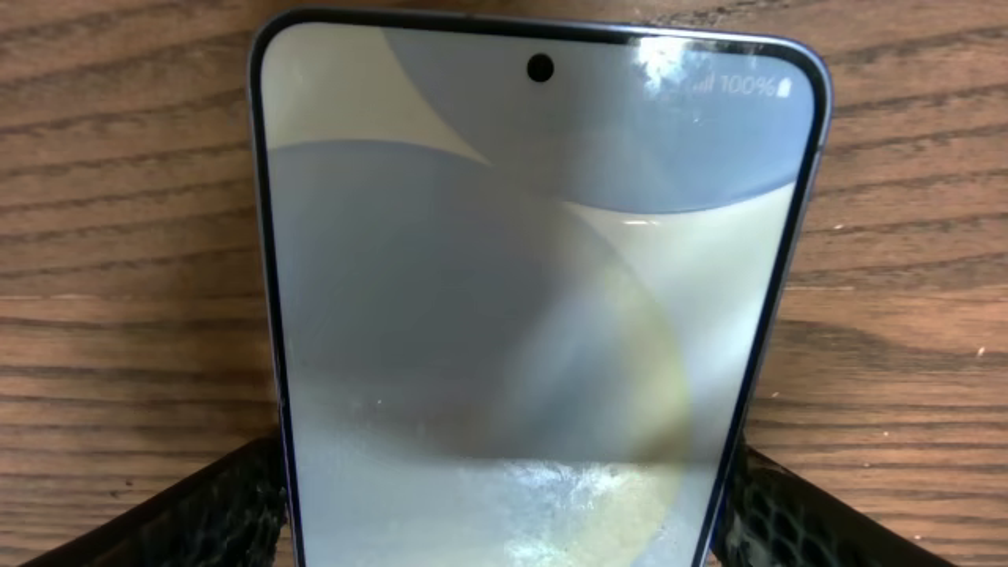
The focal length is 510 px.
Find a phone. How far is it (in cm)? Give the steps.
Pixel: (537, 175)
Edge pixels: (268, 288), (781, 288)
Span in the image = 781 - 268 = 513 px
Physical span ~ 7.9 cm
Distance = focal length * physical span / span in the image = 510 * 7.9 / 513 = 7.9 cm
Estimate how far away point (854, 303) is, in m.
0.085
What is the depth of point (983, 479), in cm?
9.8
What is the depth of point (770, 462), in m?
0.082
